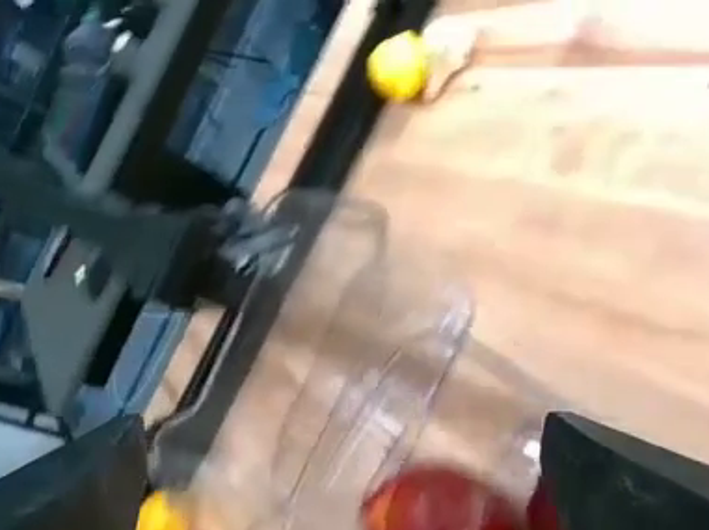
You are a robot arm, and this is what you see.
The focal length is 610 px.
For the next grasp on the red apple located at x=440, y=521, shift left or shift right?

right

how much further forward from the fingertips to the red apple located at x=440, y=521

15.4 centimeters

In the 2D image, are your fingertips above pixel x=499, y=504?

yes

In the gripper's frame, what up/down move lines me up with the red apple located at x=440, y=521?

down 13.8 centimeters

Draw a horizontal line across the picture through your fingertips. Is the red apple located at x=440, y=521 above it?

no

